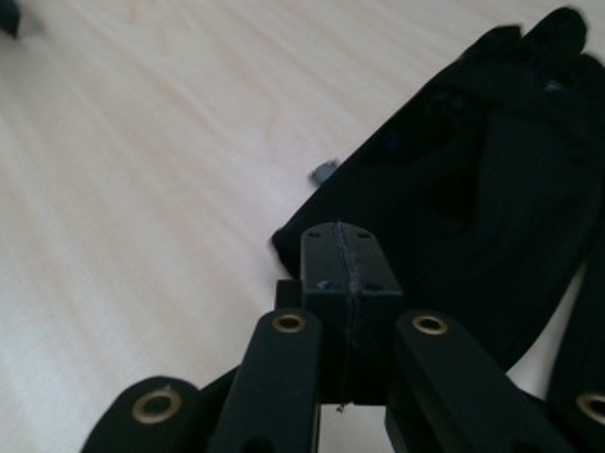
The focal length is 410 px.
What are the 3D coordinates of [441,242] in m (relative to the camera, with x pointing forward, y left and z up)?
(0.149, -0.050, -0.006)

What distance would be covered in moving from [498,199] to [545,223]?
0.018m

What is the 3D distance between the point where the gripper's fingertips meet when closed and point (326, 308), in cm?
3.8

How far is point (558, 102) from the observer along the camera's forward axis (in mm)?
186

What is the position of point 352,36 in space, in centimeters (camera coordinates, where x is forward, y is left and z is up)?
(23.6, -2.9, 10.9)

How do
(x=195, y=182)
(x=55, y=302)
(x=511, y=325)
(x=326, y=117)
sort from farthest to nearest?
(x=326, y=117)
(x=195, y=182)
(x=55, y=302)
(x=511, y=325)

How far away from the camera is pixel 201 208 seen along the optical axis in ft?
0.572

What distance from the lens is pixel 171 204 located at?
175 millimetres

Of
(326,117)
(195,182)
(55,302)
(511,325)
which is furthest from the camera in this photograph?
(326,117)

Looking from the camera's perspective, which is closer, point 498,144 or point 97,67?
point 498,144

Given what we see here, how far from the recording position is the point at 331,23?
242mm

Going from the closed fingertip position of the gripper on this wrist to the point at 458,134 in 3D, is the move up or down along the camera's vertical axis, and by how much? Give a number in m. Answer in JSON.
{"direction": "up", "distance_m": 0.045}

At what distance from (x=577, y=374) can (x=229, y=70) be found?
0.204 meters

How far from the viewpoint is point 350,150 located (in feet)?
0.627

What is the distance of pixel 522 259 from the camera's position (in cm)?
14.4

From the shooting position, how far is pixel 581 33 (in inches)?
8.70

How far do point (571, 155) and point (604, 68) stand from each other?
6.9 centimetres

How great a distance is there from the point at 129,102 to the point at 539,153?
0.193 metres

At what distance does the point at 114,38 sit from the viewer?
237mm

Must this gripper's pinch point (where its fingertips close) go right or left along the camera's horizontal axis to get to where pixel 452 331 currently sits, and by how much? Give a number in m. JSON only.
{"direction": "right", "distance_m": 0.018}

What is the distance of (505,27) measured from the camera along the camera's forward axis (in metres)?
0.216

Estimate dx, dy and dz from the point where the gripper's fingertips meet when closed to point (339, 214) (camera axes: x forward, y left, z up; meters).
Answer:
(0.028, -0.006, 0.011)

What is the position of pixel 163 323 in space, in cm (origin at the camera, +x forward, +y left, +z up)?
(14.7, 5.0, -3.5)

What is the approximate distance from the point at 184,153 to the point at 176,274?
0.062 metres

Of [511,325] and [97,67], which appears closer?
[511,325]

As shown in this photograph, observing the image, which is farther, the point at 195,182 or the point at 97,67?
the point at 97,67

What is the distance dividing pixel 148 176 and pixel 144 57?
0.087m
